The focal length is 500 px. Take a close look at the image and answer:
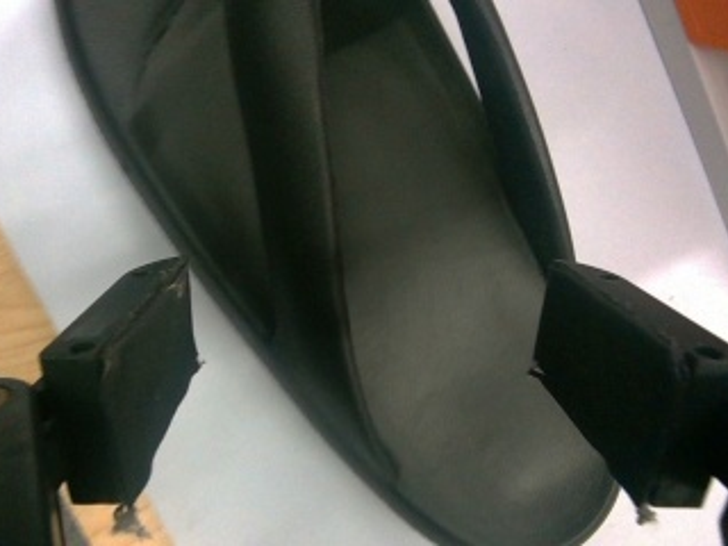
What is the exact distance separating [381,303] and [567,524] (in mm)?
113

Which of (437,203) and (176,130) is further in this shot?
(437,203)

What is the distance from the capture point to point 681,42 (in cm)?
19.5

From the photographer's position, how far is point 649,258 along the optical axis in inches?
8.19

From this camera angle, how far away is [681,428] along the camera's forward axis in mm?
72

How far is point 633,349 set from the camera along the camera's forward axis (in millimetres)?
78

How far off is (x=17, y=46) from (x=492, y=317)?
0.634ft

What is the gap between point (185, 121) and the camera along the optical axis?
16.1cm

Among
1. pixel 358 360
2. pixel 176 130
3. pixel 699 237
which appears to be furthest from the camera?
pixel 699 237

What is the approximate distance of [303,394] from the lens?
0.173 meters

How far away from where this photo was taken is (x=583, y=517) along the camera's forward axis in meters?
0.198

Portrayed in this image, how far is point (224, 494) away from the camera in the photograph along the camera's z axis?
17.9cm

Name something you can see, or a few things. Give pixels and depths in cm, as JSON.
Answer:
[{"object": "sandal", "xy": [408, 283], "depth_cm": 18.4}]

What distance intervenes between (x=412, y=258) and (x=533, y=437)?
83mm

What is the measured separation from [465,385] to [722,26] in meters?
0.153

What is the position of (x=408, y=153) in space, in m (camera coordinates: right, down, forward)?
(0.016, -0.044, 0.183)

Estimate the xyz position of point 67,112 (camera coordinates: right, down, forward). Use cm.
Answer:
(-10.2, -5.5, 16.1)

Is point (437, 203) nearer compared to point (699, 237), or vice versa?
point (437, 203)
